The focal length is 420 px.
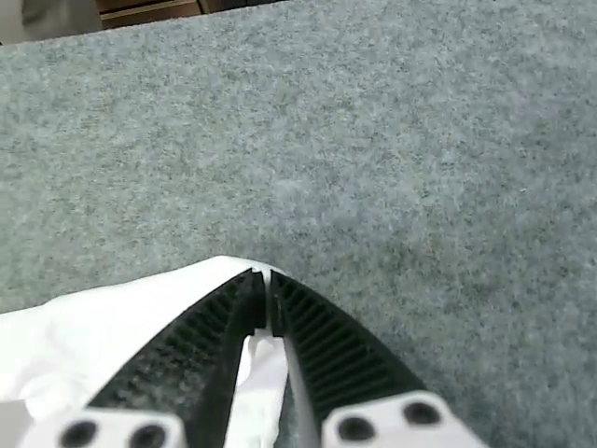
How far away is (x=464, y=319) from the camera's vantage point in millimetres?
150

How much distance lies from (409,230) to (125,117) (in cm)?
13.3

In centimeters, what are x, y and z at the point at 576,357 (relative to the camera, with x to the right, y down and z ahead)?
(9.5, 4.7, 14.2)

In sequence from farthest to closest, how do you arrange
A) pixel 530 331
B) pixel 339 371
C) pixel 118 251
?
pixel 118 251
pixel 530 331
pixel 339 371

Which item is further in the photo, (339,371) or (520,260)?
(520,260)

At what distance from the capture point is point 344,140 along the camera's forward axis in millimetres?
175

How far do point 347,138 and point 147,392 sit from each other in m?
0.125

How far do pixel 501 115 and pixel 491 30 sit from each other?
0.041 meters

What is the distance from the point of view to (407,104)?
0.177 meters

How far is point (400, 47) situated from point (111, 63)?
0.435ft

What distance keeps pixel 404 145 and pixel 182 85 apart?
0.102 m

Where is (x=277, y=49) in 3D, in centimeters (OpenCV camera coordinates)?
(-0.7, -7.6, 19.2)

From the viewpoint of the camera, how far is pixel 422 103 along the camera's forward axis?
0.176 m

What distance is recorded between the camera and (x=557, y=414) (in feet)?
0.452

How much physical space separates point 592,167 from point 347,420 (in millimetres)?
143

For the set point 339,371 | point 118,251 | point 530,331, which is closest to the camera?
point 339,371

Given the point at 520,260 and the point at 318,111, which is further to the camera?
the point at 318,111

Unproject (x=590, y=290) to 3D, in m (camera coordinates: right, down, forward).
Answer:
(0.103, 0.025, 0.147)

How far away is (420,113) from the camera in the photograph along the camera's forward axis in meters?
0.175

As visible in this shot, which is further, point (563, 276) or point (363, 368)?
point (563, 276)

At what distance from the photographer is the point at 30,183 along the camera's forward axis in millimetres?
185

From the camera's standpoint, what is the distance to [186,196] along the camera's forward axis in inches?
6.93

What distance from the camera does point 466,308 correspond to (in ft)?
0.494
